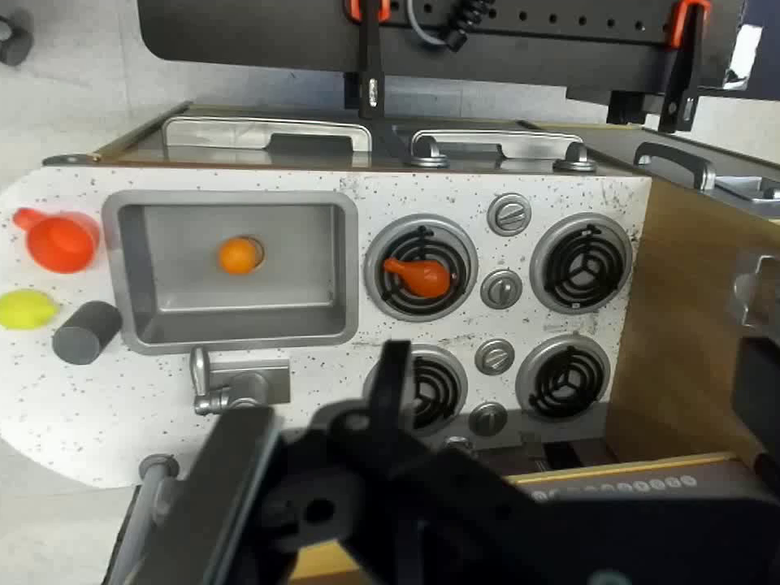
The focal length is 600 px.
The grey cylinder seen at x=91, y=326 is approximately 2 inches in width.
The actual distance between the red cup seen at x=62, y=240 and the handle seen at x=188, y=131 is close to 8 inches.
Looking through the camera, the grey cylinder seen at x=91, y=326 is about 22 inches away.
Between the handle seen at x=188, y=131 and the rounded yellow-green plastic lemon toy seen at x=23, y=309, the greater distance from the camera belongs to the handle.
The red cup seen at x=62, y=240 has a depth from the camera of 22 inches.
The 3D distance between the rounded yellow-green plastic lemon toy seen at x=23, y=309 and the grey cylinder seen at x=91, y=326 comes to 3 inches.
